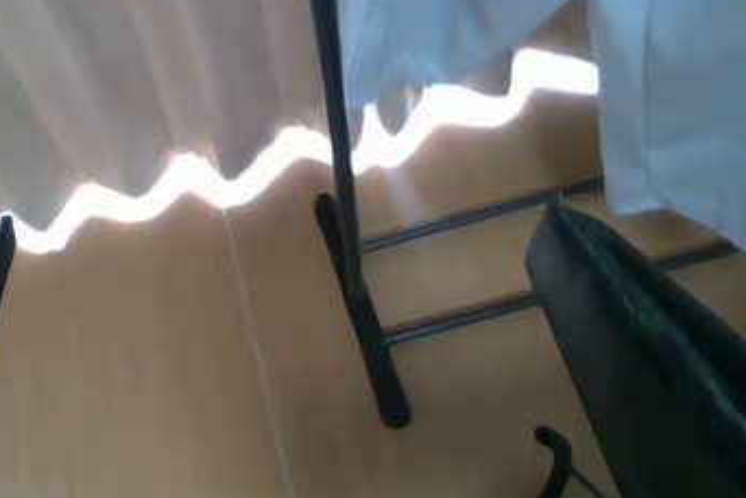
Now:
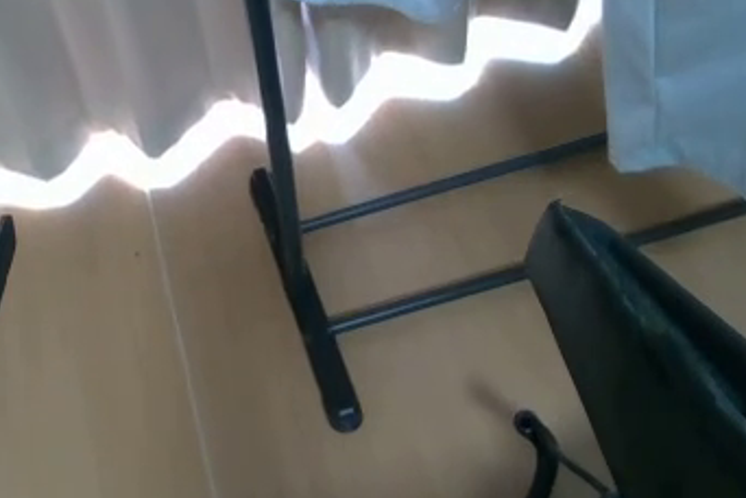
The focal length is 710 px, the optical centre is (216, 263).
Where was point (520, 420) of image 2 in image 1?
[539, 433]
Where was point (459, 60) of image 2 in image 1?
[503, 91]
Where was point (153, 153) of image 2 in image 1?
[229, 176]
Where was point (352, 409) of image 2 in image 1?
[402, 410]
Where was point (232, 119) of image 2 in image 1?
[297, 143]
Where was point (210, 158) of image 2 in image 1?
[278, 178]
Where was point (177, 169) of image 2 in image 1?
[250, 188]
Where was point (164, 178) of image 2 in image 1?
[238, 196]
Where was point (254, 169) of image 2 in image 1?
[319, 193]
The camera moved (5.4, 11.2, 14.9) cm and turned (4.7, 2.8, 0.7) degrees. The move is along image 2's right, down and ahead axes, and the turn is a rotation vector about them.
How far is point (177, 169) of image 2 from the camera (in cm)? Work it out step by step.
Same point in image 1: (250, 188)
Lens distortion: small
With the camera's turn undone = (250, 188) rotated by (-4.7, -2.8, -0.7) degrees = (215, 246)
Disparity in y = 246 − 169 = 77 px
Pixels from centre = 246 − 263 = -17 px
Depth = (focal length × move down − pixels from centre × move ahead) / disparity = (710 × 11.2 − (-17) × 14.9) / 77 = (7952 − (-253.3)) / 77 = 8205.3 / 77 = 106.6 cm
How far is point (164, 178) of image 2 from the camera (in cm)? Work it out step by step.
Same point in image 1: (238, 196)
Lens distortion: small
With the camera's turn undone = (238, 196) rotated by (-4.7, -2.8, -0.7) degrees = (203, 254)
Disparity in y = 254 − 178 = 76 px
Pixels from centre = 254 − 263 = -9 px
Depth = (focal length × move down − pixels from centre × move ahead) / disparity = (710 × 11.2 − (-9) × 14.9) / 76 = (7952 − (-134.1)) / 76 = 8086.1 / 76 = 106.4 cm
